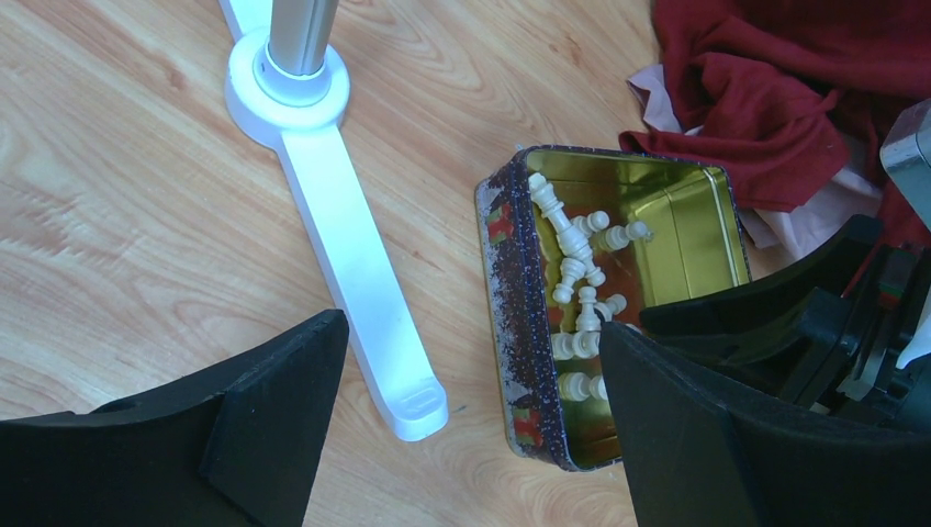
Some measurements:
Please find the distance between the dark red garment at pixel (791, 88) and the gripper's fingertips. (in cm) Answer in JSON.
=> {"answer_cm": 31.2}
